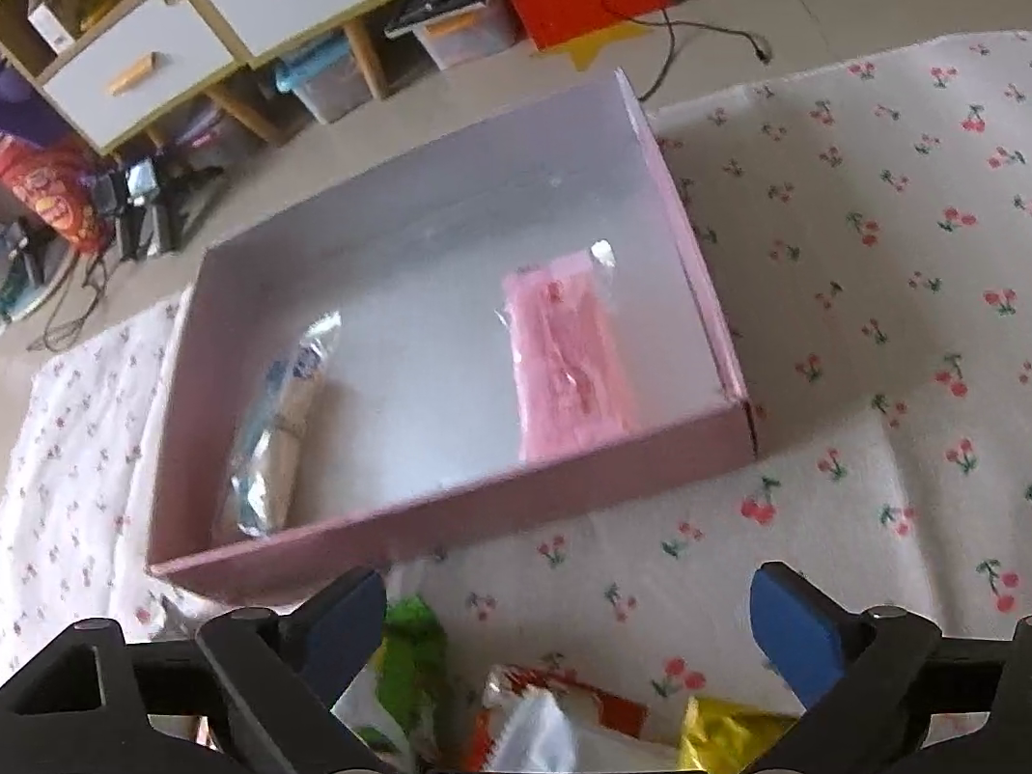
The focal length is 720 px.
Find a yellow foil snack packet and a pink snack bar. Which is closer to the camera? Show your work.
Yellow foil snack packet: pixel (725, 736), depth ≈ 17.2 cm
Pink snack bar: pixel (570, 379), depth ≈ 25.8 cm
Compare the depths: 17.2 < 25.8
Closer: yellow foil snack packet
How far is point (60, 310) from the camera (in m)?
1.275
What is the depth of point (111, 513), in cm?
36.2
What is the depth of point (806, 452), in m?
0.243
